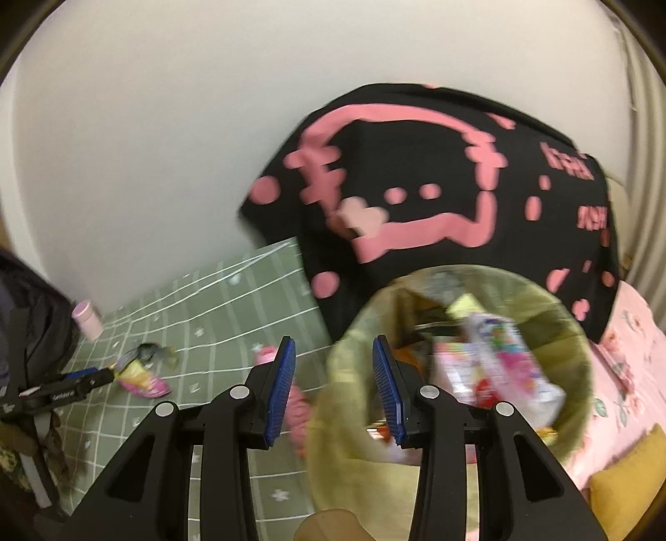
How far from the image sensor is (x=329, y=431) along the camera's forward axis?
0.21 metres

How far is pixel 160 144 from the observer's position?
0.894 feet

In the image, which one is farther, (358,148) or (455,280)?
(358,148)

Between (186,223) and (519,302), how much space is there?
45.2cm

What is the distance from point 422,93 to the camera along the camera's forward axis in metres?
0.29

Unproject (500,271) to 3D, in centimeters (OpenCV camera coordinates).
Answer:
(16.2, -0.8, 21.1)

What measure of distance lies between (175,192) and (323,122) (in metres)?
0.24

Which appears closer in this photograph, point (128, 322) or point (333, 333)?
point (333, 333)

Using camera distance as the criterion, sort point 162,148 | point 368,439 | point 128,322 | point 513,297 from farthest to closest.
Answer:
point 128,322
point 162,148
point 513,297
point 368,439

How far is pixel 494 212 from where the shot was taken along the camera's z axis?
0.29 metres

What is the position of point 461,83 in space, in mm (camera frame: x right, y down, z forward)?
(228, -352, 313)

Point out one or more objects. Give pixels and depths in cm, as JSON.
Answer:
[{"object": "yellow-green trash bag", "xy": [345, 420], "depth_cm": 14.9}, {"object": "colourful snack packet", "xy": [499, 354], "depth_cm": 15.5}]

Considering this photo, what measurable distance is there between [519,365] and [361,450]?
0.402 ft

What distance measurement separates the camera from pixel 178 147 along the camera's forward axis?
0.936ft

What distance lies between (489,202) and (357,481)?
0.34 meters

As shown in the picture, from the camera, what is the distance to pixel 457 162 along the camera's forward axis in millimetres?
276

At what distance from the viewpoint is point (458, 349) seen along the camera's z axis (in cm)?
16.8

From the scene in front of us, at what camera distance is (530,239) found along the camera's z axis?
13.07 inches
